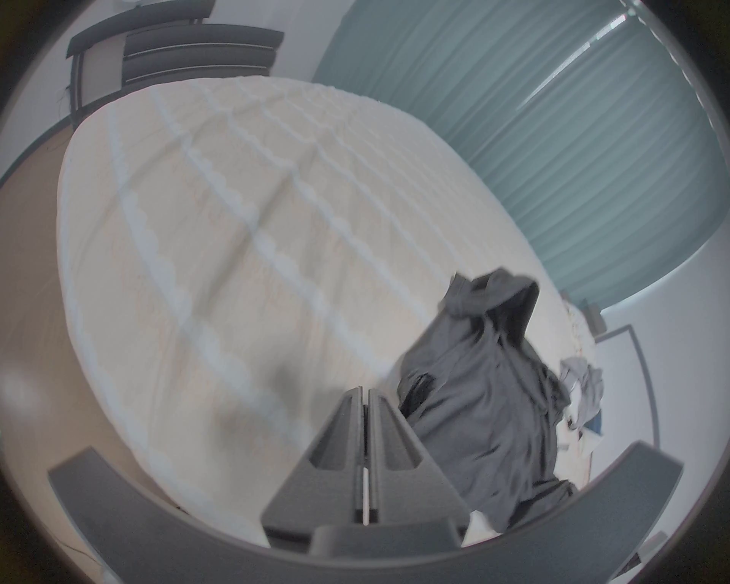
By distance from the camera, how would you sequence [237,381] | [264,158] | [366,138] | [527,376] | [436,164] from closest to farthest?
[237,381], [264,158], [527,376], [366,138], [436,164]

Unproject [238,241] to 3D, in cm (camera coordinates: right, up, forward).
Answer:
(-9.4, 3.8, 13.1)

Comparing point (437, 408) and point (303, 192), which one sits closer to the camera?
point (437, 408)

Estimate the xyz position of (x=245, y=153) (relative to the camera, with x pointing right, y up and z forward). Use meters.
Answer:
(-0.130, 0.151, 0.168)

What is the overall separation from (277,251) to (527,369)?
42.8 cm

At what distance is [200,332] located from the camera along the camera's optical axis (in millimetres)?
96

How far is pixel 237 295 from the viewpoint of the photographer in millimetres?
117

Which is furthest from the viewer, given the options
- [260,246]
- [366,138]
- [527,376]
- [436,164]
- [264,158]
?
[436,164]

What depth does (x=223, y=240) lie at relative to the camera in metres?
0.124

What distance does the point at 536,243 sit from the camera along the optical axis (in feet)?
3.859

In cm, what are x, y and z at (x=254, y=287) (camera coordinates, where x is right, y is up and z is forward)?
(-7.6, 0.2, 12.6)

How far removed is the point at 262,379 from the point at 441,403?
0.148m

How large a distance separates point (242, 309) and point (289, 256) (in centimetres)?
5.7

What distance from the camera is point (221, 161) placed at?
5.82 inches

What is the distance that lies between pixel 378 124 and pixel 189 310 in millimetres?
578

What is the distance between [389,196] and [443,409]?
268 mm

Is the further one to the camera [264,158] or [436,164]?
[436,164]

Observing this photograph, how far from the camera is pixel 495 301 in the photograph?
194 millimetres

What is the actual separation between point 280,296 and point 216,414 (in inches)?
3.39

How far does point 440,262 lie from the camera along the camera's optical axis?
26.1 centimetres

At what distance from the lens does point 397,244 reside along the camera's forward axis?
0.227 metres

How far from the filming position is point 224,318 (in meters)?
0.108

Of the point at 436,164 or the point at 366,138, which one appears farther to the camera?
the point at 436,164
